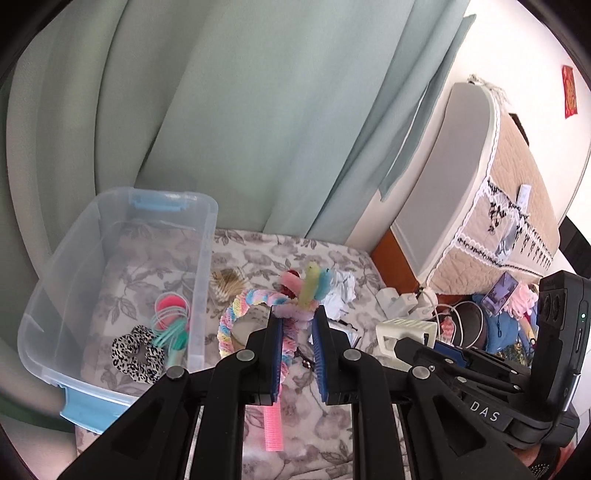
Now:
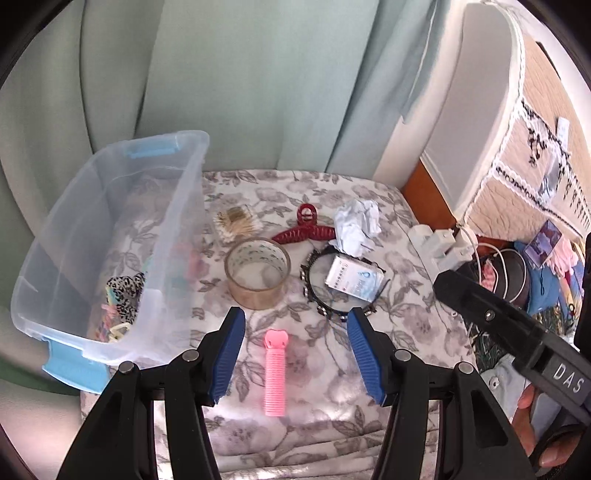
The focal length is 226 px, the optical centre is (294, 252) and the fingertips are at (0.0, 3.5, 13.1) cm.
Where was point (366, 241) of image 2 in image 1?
[344, 306]
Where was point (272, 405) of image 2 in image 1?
[272, 441]
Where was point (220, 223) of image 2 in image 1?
[215, 282]
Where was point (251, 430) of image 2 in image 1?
[254, 465]
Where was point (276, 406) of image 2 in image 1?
[275, 441]
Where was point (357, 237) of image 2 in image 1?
[337, 304]
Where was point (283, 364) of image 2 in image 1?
[279, 408]
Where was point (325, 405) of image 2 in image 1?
[314, 440]
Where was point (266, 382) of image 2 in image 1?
[265, 422]
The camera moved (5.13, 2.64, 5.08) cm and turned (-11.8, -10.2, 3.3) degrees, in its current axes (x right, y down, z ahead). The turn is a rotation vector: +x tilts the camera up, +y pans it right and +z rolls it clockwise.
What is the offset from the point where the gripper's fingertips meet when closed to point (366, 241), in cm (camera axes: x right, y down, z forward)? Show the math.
Same point in image 1: (344, 306)
Lens distortion: small
With the camera's turn undone = (344, 306) rotated by (11.8, 10.2, -3.3) degrees = (388, 256)
Parallax in x = 388 - 366 = 22 px
Pixels from centre = 388 - 294 = 94 px
Depth = (focal length * move right - pixels from centre * move ahead) / parallax = (226 * 5.13 - 94 * 5.08) / 22 = (1159.38 - 477.52) / 22 = 681.86 / 22 = 31.0 cm
Right of the camera ≈ 10.2 cm
Down from the camera ≈ -1.6 cm
Offset = (right, down, depth) - fingertips = (10.2, -1.6, 31.0) - (0.0, 3.5, 13.1) = (10.2, -5.1, 17.9) cm
Between the fingers? no
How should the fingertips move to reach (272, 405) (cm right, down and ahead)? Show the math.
Same point in image 1: (272, 441)
Lens distortion: large, but it has little effect on this depth
With the camera's turn undone = (272, 441) rotated by (11.8, 10.2, -3.3) degrees = (321, 373)
Parallax in x = 321 - 272 = 49 px
Pixels from centre = 321 - 294 = 27 px
Depth = (focal length * move right - pixels from centre * move ahead) / parallax = (226 * 5.13 - 27 * 5.08) / 49 = (1159.38 - 137.16) / 49 = 1022.22 / 49 = 20.9 cm
Right of the camera ≈ -2.4 cm
Down from the camera ≈ 17.1 cm
Offset = (right, down, depth) - fingertips = (-2.4, 17.1, 20.9) - (0.0, 3.5, 13.1) = (-2.4, 13.6, 7.8) cm
Between the fingers? no
